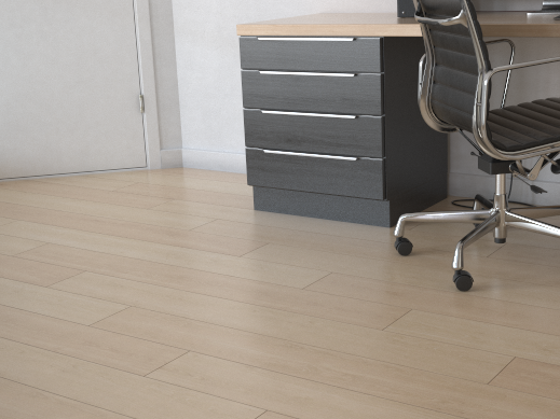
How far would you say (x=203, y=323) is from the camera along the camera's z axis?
2697mm

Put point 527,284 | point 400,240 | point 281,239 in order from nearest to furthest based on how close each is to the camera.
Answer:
point 527,284 < point 400,240 < point 281,239

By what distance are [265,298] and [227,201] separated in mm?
1230

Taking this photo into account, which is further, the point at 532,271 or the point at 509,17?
the point at 509,17

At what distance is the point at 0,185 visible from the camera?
456 cm

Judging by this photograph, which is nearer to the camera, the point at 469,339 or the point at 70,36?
the point at 469,339

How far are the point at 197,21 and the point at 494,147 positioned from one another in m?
2.15

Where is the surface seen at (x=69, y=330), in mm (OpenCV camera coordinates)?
(-593, 341, 2696)

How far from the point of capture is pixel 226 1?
4410 millimetres

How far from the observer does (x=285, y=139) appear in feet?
12.0

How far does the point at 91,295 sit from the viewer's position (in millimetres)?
2970

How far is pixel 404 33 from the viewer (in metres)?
3.28

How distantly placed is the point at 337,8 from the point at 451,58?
47.4 inches

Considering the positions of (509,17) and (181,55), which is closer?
(509,17)

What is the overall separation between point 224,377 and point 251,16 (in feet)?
7.83

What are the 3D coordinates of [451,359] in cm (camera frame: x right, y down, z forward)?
(43, 37, 238)

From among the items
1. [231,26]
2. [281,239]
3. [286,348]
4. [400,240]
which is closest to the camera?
[286,348]

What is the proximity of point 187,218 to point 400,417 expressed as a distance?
1883 mm

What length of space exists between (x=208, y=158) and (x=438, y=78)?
5.87 feet

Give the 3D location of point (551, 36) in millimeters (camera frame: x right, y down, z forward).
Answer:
(851, -544, 2996)

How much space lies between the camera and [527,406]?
2.12 meters

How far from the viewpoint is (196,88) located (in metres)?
4.63

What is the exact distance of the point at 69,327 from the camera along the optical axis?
271cm
